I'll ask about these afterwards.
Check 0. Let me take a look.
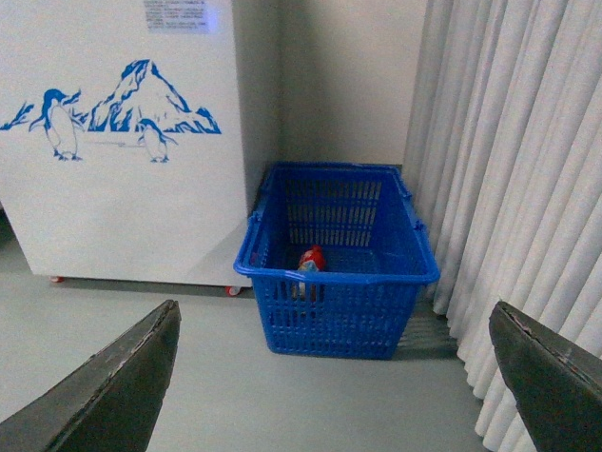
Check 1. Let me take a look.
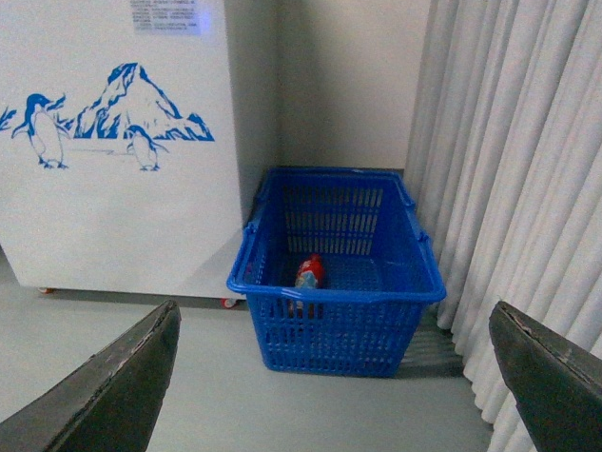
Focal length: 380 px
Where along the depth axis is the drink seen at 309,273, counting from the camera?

I'd say 34.0 inches.

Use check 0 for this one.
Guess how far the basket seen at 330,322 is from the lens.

28.6 inches, roughly.

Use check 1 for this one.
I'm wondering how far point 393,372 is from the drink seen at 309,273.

roughly 10.7 inches

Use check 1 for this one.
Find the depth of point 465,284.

Maybe 28.3 inches.

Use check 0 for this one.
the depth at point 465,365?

I'd say 28.6 inches.

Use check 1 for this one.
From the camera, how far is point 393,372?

I'd estimate 28.7 inches.

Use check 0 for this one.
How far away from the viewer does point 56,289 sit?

Point 56,289 sits about 35.5 inches away.

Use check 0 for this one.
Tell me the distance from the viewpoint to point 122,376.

2.9 inches, roughly.

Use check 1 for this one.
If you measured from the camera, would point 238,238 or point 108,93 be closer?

I'd say point 108,93.

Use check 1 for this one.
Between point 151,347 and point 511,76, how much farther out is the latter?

Roughly 17.6 inches.

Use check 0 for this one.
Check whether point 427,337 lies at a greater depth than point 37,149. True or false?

True

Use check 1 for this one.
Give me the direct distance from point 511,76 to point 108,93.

The distance is about 24.2 inches.

